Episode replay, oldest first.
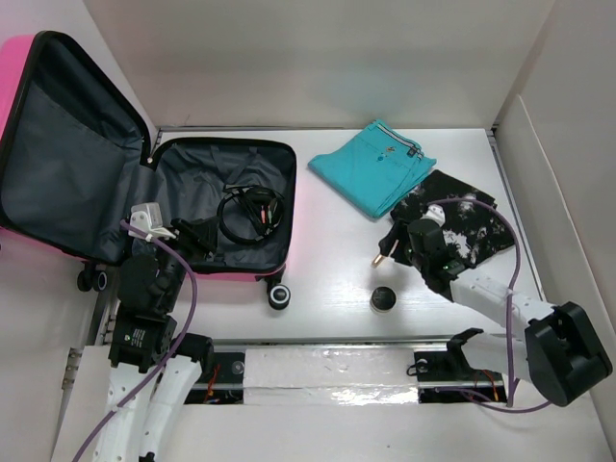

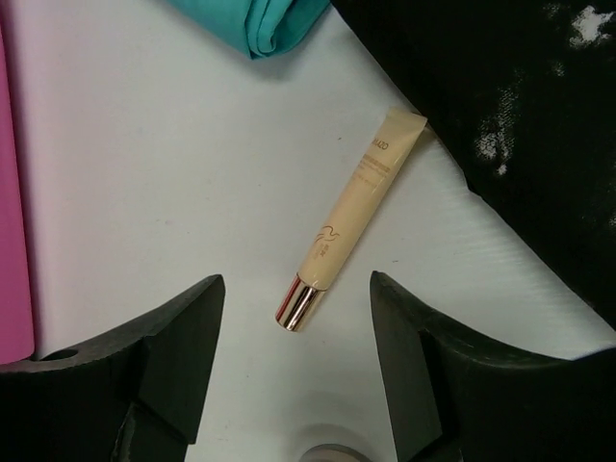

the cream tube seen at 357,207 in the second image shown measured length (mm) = 127
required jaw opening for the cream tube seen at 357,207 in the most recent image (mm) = 19
